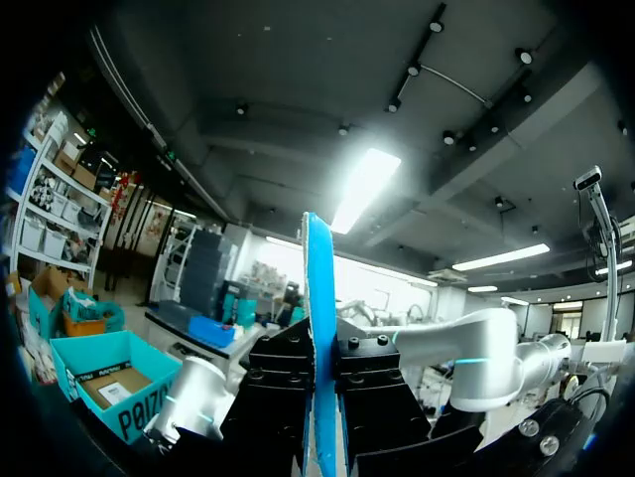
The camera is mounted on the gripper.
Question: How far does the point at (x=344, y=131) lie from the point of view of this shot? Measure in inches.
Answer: 79.9 in

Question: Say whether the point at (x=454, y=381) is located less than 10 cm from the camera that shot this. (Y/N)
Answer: N

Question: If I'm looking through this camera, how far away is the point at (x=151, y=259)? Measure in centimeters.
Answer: 323.0 cm

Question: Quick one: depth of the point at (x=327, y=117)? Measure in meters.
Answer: 1.939 m

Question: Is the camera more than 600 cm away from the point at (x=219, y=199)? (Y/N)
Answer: N

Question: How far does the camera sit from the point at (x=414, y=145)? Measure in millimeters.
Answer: 1915 mm

